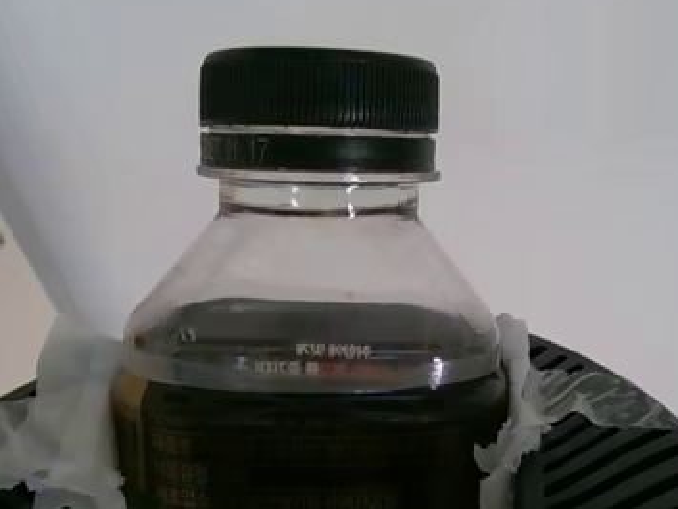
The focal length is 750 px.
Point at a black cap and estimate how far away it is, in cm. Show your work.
Pixel: (258, 85)
Edges: (317, 170), (319, 49)
Size in pixels = √((319 − 317)² + (170 − 49)²) = 121 px
Physical size ≈ 1.5 cm
Depth = focal length × physical size ÷ size in pixels = 750 × 1.5 ÷ 121 = 9.3 cm
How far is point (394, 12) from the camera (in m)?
0.422
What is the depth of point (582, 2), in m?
0.406
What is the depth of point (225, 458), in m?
0.092
